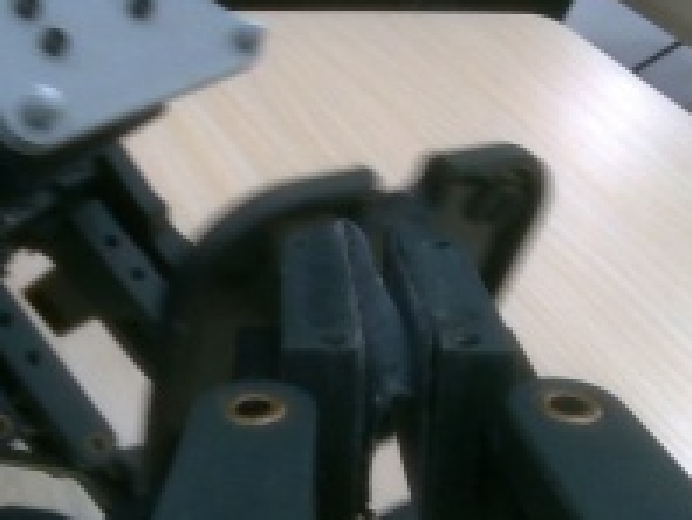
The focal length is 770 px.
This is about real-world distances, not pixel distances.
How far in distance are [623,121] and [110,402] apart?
418 mm

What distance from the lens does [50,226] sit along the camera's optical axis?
0.179 metres

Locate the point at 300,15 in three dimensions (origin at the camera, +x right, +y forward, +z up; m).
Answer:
(-0.032, 0.524, 0.170)

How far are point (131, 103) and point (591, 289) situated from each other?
0.997 ft

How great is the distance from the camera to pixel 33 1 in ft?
0.386

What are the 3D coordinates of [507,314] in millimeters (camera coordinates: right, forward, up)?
(72, 349, -24)

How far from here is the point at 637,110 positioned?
560mm

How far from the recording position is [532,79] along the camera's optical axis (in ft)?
1.809

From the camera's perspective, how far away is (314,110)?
0.436 metres

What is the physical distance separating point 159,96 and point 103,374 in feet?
0.523

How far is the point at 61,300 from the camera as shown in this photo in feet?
0.669

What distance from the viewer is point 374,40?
1.729 ft

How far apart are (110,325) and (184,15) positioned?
8.8 cm

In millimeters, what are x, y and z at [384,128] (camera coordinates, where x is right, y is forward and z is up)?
(22, 443, 76)

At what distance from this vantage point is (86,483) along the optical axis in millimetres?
166

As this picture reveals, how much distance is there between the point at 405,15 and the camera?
574 mm

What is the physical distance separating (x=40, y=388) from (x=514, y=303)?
0.245 m

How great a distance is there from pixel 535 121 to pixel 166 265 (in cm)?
36.6
